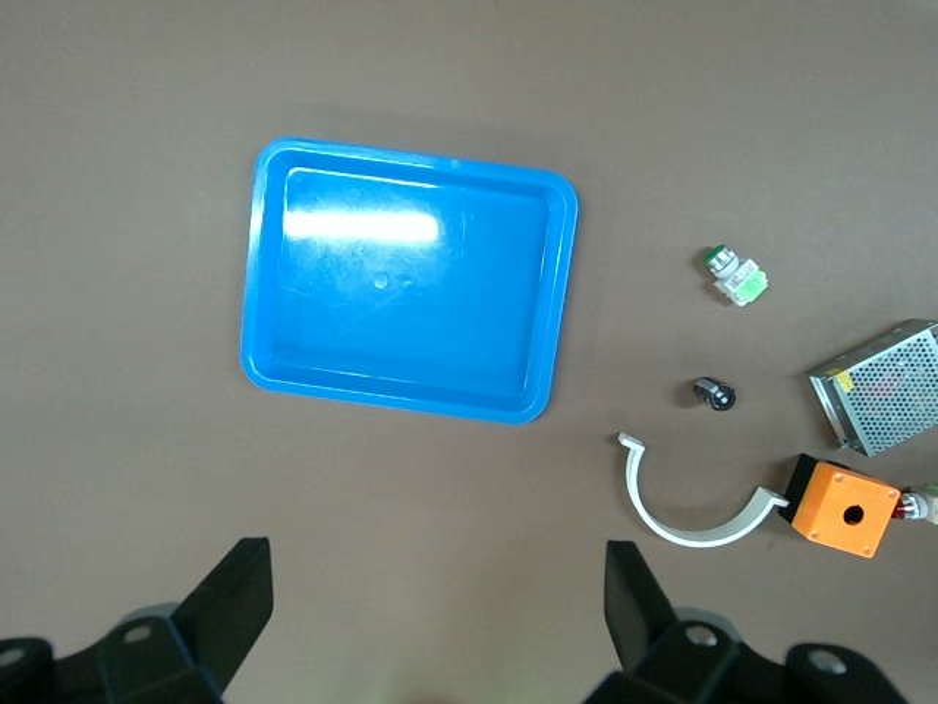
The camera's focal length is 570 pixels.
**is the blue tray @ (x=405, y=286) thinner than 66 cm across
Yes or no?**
Yes.

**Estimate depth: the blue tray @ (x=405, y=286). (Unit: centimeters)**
61.8 cm or so.

